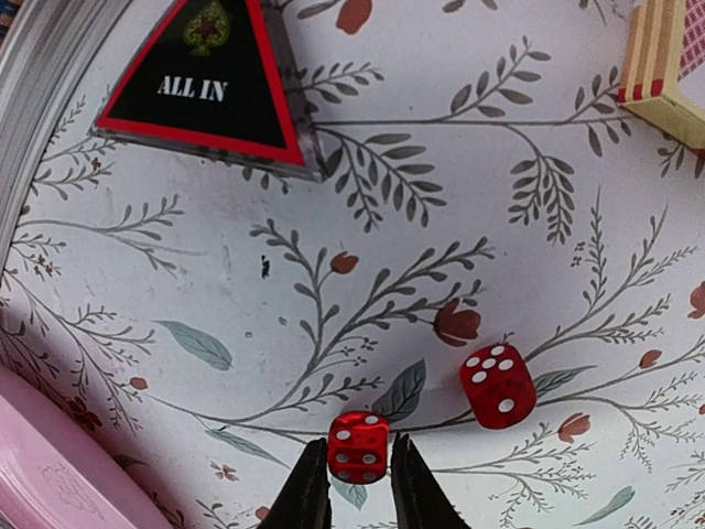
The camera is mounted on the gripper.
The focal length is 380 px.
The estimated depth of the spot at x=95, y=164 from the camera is ninety-two millimetres.
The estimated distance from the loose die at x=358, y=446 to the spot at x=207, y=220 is seventy millimetres.
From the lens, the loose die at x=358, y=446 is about eighty-eight millimetres away.
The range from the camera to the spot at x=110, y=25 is seventy-nine millimetres.
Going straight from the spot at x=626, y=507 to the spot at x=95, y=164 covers two hundred thirty-four millimetres.
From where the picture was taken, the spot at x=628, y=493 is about one hundred three millimetres away.
